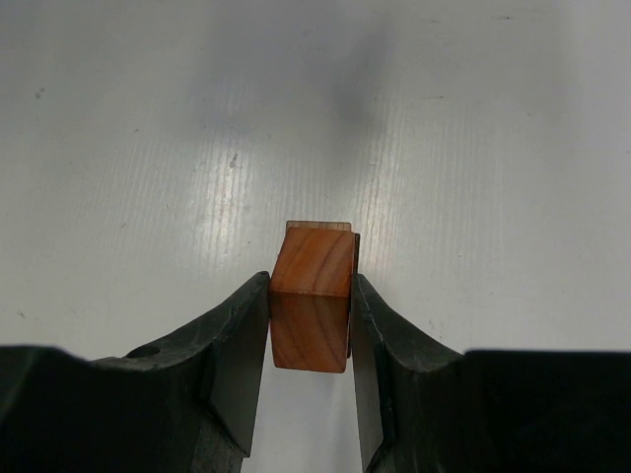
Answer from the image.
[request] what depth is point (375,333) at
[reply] 0.088 m
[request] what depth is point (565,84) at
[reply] 0.282 m
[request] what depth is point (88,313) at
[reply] 0.259 m
